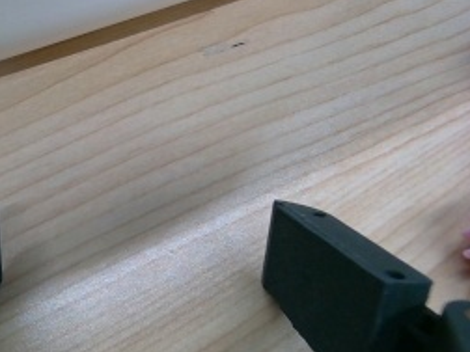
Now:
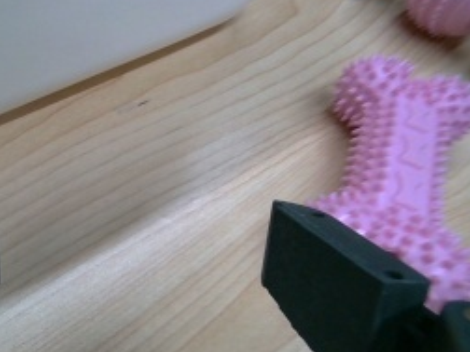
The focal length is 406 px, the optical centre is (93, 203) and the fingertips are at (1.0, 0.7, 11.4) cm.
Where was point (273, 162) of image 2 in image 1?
[425, 130]
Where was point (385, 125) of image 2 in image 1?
out of view
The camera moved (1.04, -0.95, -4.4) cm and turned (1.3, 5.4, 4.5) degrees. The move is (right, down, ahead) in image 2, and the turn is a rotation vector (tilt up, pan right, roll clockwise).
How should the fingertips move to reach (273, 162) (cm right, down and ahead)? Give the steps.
Same point in image 1: (425, 130)
Lens distortion: small
Without the rotation = (425, 130) rotated by (-1.3, -5.4, -4.5) degrees = (359, 121)
Disparity in x = 359 − 273 = 86 px
Pixels from centre = 359 − 93 = 266 px
Depth = (focal length × move right − pixels from centre × move ahead) ÷ disparity = (406 × 1.04 − 266 × (-4.4)) ÷ 86 = (422.24 − (-1170.4)) ÷ 86 = 1592.64 ÷ 86 = 18.5 cm
Right of the camera = (x − centre x) × depth ÷ focal length = (273 − 93) × 18.5 ÷ 406 = 8.2 cm
Down from the camera = (y − centre y) × depth ÷ focal length = (162 − 203) × 18.5 ÷ 406 = -1.9 cm
Offset = (right, down, depth) − fingertips = (8.2, -1.9, 18.5) − (1.0, 0.7, 11.4) = (7.2, -2.6, 7.1) cm
Is that point where the fingertips would close? no
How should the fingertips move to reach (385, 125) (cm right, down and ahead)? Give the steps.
Same point in image 1: out of view, so can't triangulate
Estimated depth ≈ 16.1 cm
Right of the camera = (x − centre x) × depth ÷ focal length = (385 − 93) × 16.1 ÷ 406 = 11.6 cm
Down from the camera = (y − centre y) × depth ÷ focal length = (125 − 203) × 16.1 ÷ 406 = -3.1 cm
Offset = (right, down, depth) − fingertips = (11.6, -3.1, 16.1) − (1.0, 0.7, 11.4) = (10.6, -3.8, 4.7) cm
Is that point where the fingertips would close? no
